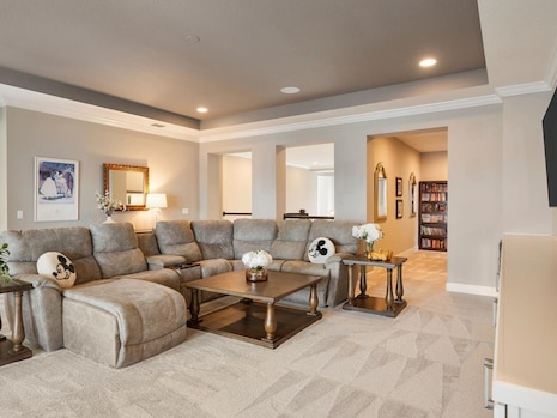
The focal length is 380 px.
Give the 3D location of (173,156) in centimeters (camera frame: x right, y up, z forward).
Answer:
(-196, 97, 700)

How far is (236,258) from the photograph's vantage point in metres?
5.63

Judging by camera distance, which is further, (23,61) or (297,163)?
(297,163)

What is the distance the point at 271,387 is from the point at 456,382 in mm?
1248

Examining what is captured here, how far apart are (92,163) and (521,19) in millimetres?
5418

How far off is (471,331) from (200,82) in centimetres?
412

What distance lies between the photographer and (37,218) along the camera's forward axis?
505 centimetres

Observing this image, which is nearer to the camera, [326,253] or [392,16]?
[392,16]

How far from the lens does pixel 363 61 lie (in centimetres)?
424

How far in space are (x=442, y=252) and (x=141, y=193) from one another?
7359 millimetres

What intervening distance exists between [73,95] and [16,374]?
3.65 metres

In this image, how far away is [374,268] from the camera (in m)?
7.04

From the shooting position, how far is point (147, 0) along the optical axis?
9.57 ft

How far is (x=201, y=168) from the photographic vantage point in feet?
24.7

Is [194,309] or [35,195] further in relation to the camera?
[35,195]

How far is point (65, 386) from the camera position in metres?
2.45

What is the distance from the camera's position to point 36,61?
4.10m

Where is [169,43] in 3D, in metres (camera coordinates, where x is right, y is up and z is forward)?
(-1.05, 1.58, 3.68)

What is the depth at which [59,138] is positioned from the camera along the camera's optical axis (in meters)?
5.28

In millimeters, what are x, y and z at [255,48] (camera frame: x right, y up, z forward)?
(-230, 1588, 3830)

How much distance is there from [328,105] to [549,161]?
9.95 feet

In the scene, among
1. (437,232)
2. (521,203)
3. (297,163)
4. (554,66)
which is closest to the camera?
(554,66)

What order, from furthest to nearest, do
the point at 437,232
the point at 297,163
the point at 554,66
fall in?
the point at 297,163 → the point at 437,232 → the point at 554,66
